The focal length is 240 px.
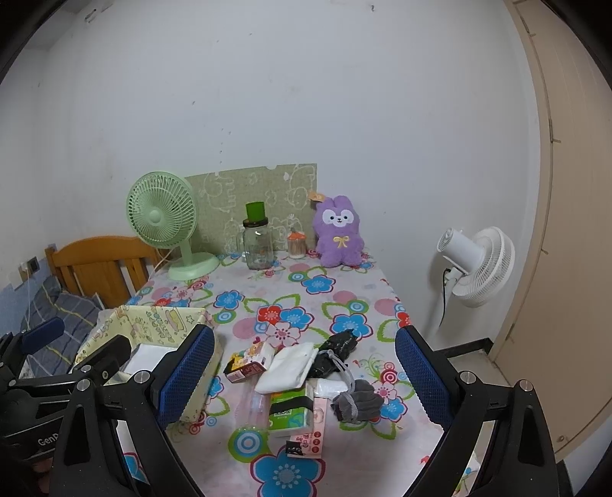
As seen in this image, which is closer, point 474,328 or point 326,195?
point 326,195

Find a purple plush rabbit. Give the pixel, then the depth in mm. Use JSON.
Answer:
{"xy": [338, 236], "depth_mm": 645}

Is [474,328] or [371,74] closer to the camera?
[371,74]

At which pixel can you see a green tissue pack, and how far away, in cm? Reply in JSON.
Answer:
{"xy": [287, 411], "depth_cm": 24.2}

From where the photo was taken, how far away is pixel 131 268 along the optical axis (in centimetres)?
78.1

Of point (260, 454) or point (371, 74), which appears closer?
point (260, 454)

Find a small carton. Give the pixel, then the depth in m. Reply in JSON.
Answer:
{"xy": [246, 364], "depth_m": 0.299}

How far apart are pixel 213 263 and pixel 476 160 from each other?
1.011m

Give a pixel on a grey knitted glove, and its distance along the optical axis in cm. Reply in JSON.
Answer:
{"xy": [358, 401], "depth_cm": 24.7}

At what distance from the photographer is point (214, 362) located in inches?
13.12

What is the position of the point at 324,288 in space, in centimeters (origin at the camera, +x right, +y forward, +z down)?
(4.8, 55.9, 6.3)

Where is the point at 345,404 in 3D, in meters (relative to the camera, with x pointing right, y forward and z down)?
(0.050, 0.244, 0.171)

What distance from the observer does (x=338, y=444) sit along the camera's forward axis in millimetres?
222

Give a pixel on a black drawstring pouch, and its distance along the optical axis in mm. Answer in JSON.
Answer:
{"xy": [338, 350], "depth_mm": 338}

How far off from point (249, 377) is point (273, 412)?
0.087 metres

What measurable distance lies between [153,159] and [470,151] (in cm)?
114.8

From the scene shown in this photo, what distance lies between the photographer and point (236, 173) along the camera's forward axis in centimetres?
68.9

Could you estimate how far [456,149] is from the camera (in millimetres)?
644

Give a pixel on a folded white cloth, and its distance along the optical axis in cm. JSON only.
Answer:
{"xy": [289, 369], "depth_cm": 27.9}

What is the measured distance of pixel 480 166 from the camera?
26.08 inches

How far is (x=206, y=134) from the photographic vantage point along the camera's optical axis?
628 millimetres

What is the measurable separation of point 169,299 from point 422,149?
35.17 inches

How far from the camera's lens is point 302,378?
0.267 meters
